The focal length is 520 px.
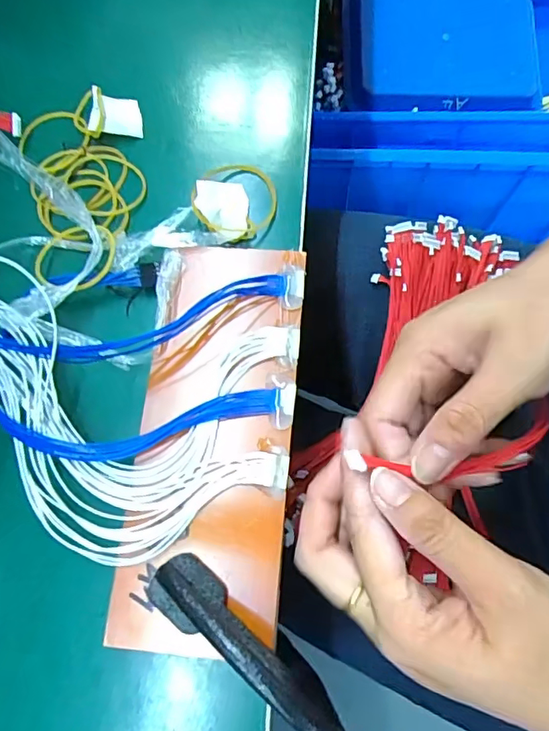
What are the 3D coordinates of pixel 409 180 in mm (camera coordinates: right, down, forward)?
(182, -250, 699)

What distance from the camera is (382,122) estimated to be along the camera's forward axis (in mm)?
698

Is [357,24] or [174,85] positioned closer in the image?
[174,85]

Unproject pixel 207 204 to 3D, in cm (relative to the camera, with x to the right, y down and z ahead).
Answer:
(-3.6, -8.7, 28.0)

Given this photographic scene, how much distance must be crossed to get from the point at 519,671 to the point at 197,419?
0.161 meters

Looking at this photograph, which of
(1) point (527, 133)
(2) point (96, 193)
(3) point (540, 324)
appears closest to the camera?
(3) point (540, 324)

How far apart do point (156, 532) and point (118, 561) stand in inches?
0.81

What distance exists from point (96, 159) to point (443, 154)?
0.474 metres

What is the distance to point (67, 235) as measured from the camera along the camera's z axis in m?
0.292

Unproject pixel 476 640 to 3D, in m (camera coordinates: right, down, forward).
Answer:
(0.074, 0.101, 0.189)

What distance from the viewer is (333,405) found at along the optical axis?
47.7 centimetres

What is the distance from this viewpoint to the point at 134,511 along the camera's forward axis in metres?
0.236

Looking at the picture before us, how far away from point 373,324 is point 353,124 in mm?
414

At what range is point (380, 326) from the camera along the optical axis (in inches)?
16.15

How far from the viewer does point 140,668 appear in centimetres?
22.8

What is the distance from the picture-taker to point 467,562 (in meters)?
0.193

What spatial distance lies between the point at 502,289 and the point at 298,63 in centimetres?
46.7

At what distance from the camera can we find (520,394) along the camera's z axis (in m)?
0.217

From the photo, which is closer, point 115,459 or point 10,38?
point 115,459

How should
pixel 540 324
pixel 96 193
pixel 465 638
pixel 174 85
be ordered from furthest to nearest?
pixel 174 85
pixel 96 193
pixel 540 324
pixel 465 638

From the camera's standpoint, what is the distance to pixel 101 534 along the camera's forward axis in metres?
0.235

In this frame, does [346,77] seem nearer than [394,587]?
No

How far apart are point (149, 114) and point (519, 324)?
1.813 ft
